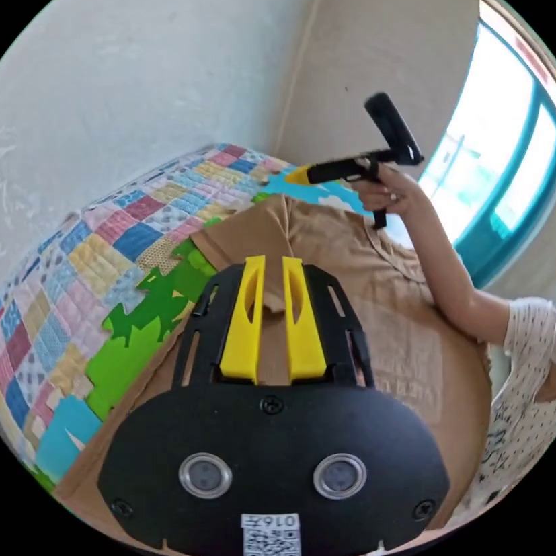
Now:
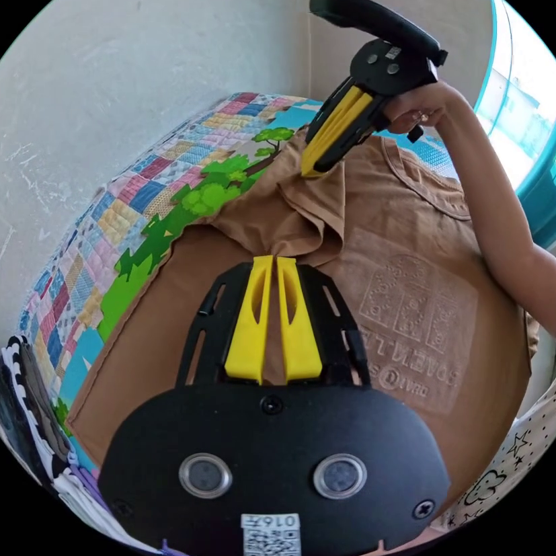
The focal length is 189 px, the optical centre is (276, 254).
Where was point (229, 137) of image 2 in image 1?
[224, 191]
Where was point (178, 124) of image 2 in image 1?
[165, 161]
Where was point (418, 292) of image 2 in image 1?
[403, 341]
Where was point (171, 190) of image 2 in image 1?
[169, 240]
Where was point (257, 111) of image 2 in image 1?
[247, 168]
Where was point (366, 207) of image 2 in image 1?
[359, 278]
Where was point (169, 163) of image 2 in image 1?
[161, 206]
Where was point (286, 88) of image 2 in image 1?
[260, 144]
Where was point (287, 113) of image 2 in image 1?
[279, 178]
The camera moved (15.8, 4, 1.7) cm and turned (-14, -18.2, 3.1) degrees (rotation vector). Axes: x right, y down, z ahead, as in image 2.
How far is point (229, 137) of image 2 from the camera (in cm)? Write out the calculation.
Match in image 1: (224, 191)
Lens distortion: too large to triangulate
Depth by eye ≈ 57.2 cm
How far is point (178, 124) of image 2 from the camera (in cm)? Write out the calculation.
Match in image 1: (165, 161)
Lens distortion: too large to triangulate
Depth by eye ≈ 67.9 cm
